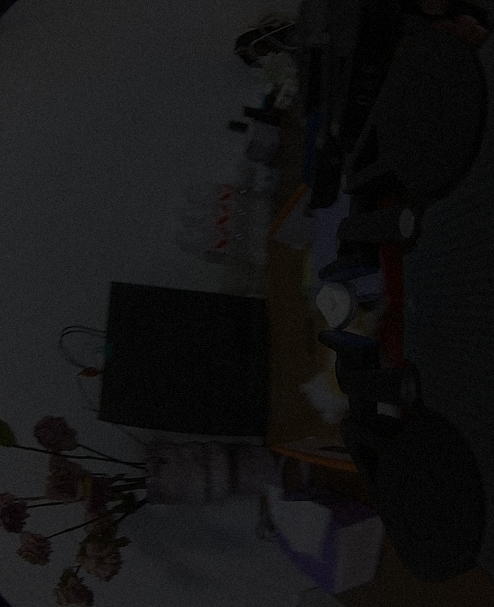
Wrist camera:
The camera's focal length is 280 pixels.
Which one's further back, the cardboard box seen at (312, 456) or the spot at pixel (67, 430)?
The spot at pixel (67, 430) is further away.
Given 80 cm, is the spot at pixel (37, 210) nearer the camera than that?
yes
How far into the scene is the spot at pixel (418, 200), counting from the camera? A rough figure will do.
The camera is 6 cm from the spot at pixel (418, 200).
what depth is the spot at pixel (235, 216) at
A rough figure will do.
Roughly 63 cm from the viewpoint.
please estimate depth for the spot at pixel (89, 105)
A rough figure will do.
Approximately 62 cm.
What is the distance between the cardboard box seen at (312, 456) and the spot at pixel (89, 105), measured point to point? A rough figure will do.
Somewhere around 105 cm.
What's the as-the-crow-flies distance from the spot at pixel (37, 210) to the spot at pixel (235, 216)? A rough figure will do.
I'd say 51 cm.
